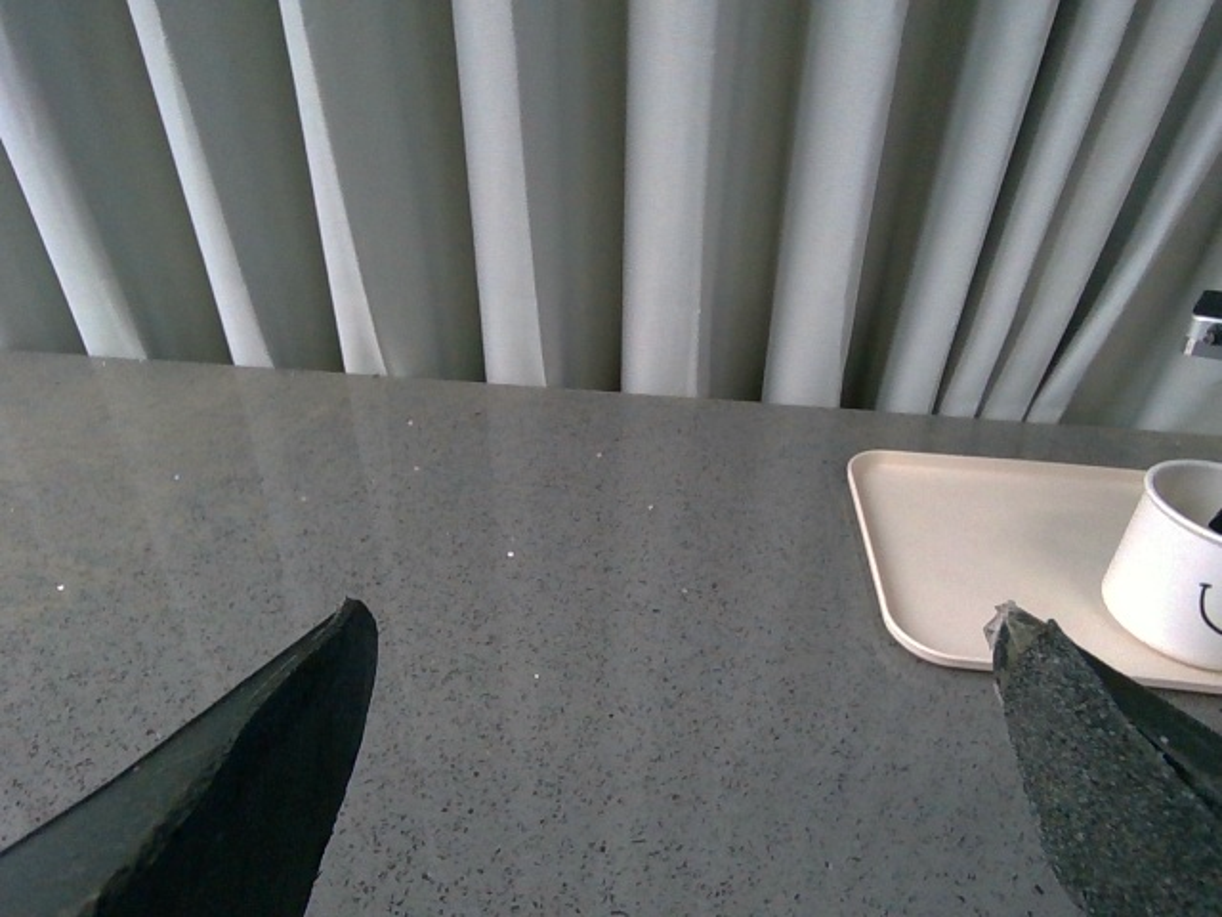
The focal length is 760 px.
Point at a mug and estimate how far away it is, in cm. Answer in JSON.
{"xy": [1165, 574], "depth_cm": 42.2}
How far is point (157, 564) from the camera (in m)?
0.484
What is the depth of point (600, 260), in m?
0.674
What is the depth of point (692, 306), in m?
0.646
